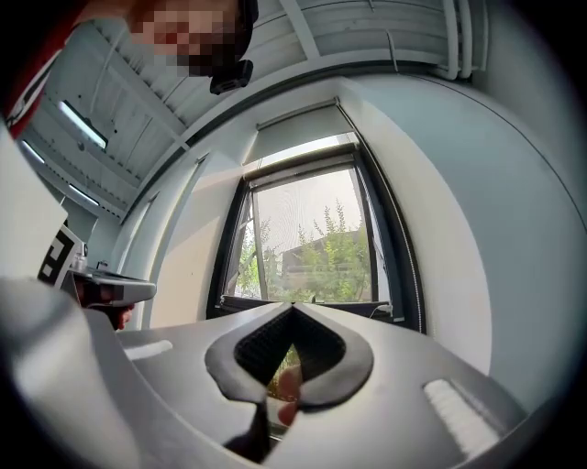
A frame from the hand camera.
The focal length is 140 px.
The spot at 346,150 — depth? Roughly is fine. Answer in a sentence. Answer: From the lens, the spot at 346,150 is about 63 centimeters away.
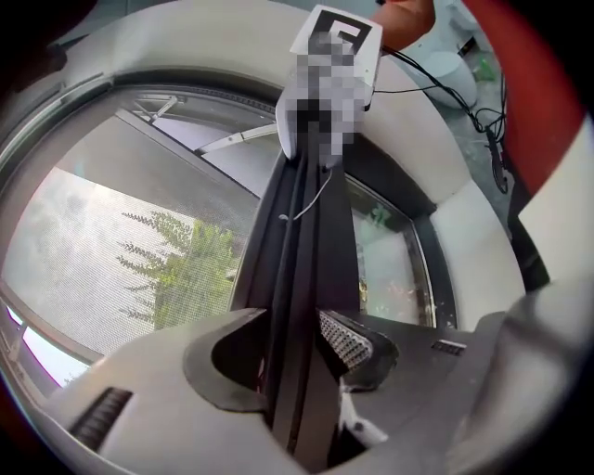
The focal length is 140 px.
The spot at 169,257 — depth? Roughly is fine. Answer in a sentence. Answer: From the lens, the spot at 169,257 is about 31 centimeters away.
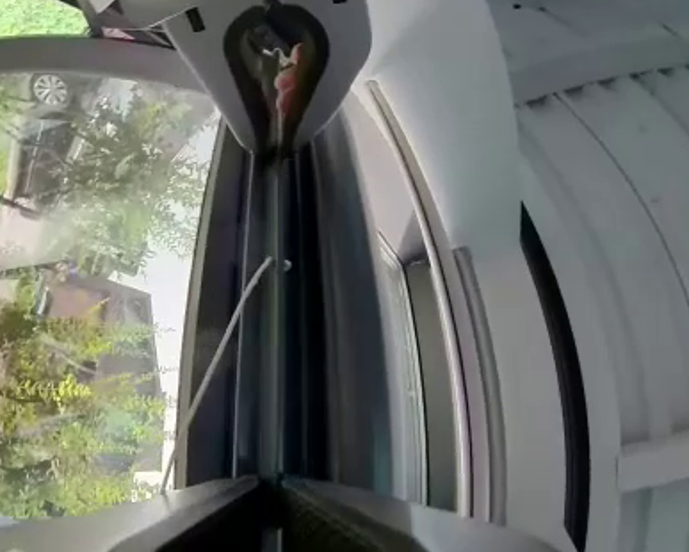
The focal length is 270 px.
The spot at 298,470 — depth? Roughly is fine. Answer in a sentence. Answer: From the lens, the spot at 298,470 is about 9 centimeters away.
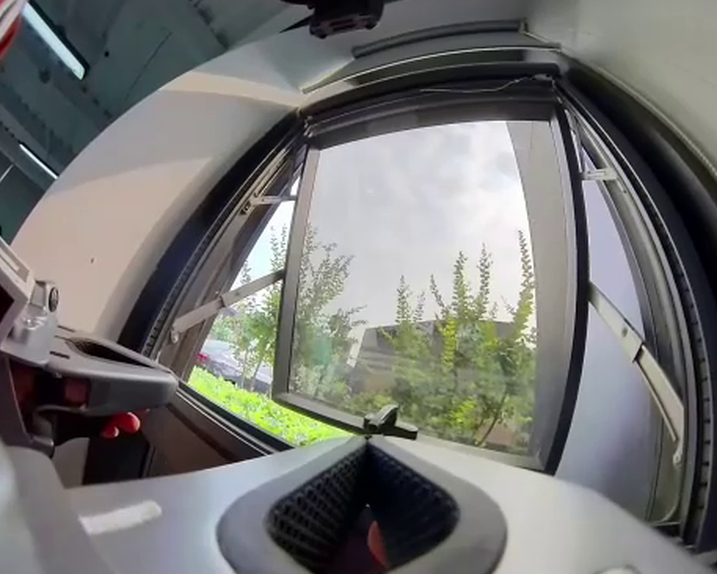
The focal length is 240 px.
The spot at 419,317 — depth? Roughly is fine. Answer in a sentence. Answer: From the lens, the spot at 419,317 is about 50 centimeters away.
